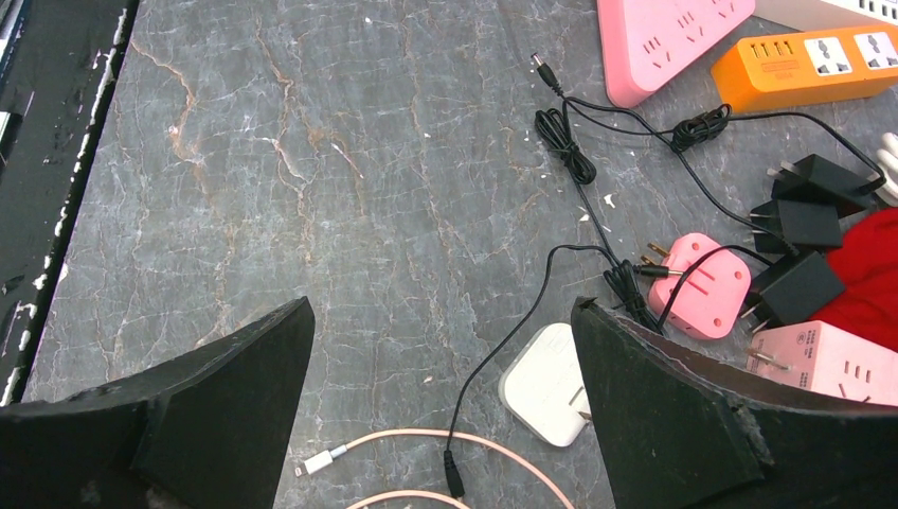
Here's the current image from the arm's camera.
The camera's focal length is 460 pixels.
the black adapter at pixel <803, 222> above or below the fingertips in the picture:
Above.
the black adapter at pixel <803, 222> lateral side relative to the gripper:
Right.
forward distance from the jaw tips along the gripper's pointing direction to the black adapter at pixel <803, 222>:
14 cm.
